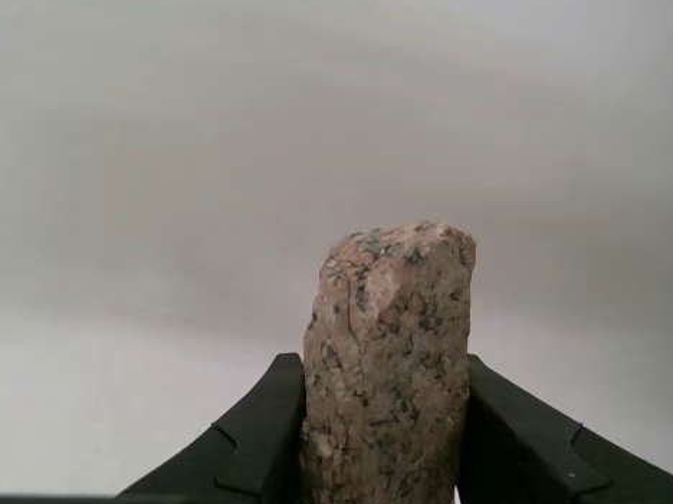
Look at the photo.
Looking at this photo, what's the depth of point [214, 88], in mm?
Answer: 185 millimetres
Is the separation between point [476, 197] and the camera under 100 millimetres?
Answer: no
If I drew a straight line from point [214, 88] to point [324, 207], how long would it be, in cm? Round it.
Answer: 5 centimetres
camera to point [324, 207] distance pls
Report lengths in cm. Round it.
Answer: 18 centimetres
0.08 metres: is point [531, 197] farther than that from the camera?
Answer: yes
